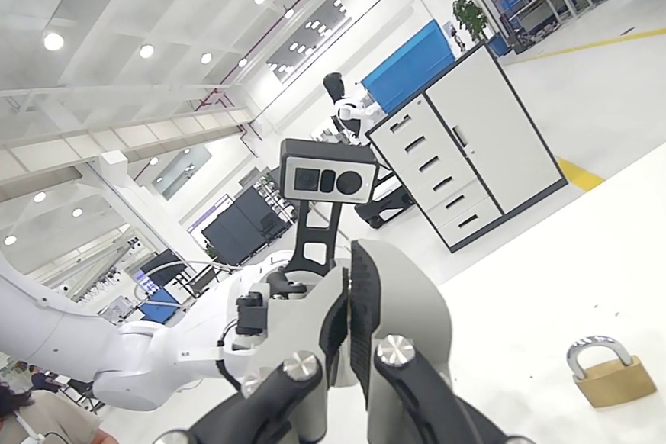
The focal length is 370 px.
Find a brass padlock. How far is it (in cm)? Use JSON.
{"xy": [611, 377], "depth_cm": 23.9}
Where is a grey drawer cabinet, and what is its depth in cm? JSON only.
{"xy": [462, 162], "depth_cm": 162.1}
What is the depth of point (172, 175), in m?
5.64
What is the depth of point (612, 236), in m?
0.38
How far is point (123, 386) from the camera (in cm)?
40.4
